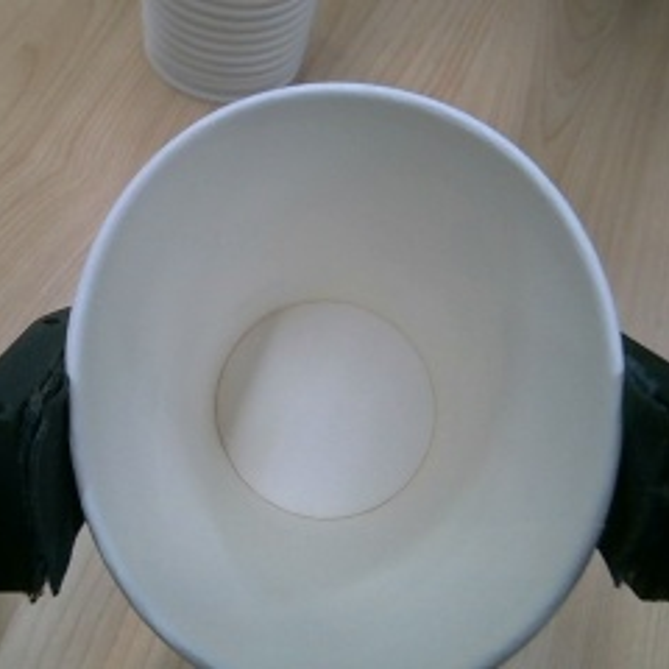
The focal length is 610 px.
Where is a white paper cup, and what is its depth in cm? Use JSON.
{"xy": [344, 349], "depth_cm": 13.8}
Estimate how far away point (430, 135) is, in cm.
8.5
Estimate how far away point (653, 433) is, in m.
0.07
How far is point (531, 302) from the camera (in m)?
0.09
